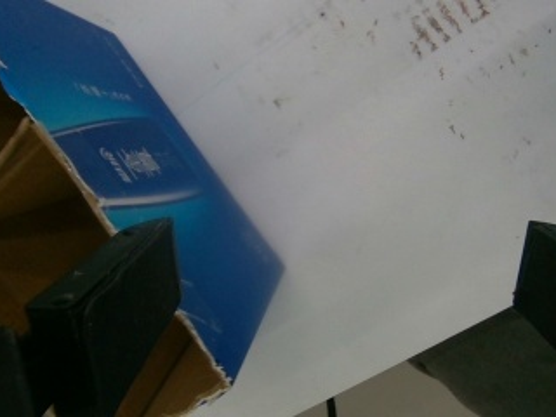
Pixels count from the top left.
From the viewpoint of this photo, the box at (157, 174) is 24 cm away.
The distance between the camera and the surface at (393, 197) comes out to 31 cm.
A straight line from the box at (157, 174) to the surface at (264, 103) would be 12 cm long.
